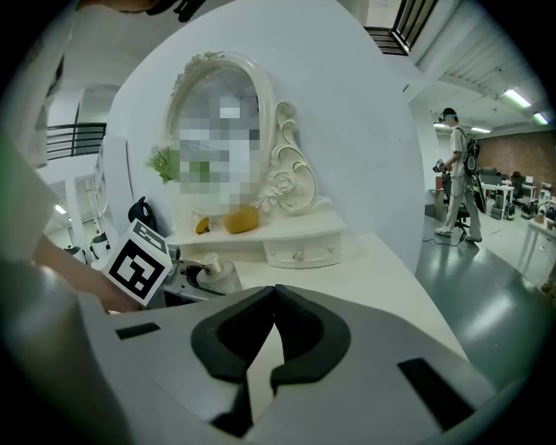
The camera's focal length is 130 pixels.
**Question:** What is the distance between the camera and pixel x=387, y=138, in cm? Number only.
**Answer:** 27.2

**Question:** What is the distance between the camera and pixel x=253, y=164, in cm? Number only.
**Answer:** 35.7

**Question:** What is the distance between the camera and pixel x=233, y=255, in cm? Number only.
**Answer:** 41.9

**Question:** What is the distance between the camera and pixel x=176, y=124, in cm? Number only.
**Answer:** 44.0

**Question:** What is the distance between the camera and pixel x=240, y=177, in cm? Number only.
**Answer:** 41.2

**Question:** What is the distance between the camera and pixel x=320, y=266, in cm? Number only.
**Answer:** 26.3

